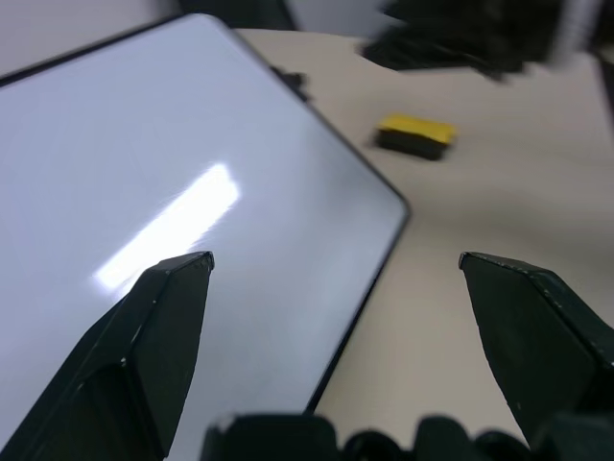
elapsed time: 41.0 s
Which is farther out, point (172, 390) or point (358, 306)? Point (358, 306).
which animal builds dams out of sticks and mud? a beaver
From where the camera sits, does the yellow eraser at (414, 135) lie nearer than point (557, 30)? No.
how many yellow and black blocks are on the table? there is one yellow and black block on the table.
i need the depth for point (449, 58)
Use cm. A rough figure will do. Approximately 22 centimeters.
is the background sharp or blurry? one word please blurry
How much distance separates the camera from point (550, 28) (cm)? A rough figure will do. Approximately 19 centimeters.
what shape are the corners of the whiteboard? the corners of the whiteboard are rounded.
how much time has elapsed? 41.0 s have elapsed.
